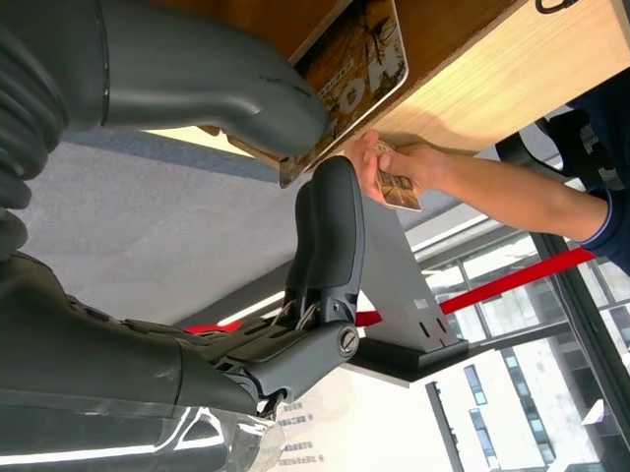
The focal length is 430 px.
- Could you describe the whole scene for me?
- The view looks tilted or upside down, with dark grey robotic parts filling the left side and a wooden table along the top. A person's bare forearm reaches in from the right, holding a brown printed card beside a printed board. Behind them are a grey floor, red strips and large windows with a building outside.
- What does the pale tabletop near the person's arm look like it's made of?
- Light-coloured wood
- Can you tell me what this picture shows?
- A dark robotic hand is close to a printed board at a wooden table while a person's hand holds a brown printed card nearby.
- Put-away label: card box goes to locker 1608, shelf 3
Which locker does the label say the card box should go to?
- Locker 1608
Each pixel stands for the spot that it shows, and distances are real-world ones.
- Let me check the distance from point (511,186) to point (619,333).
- 12 ft
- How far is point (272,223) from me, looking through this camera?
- 9 ft
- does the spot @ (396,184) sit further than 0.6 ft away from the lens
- yes
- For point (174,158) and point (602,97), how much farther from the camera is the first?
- 3 ft
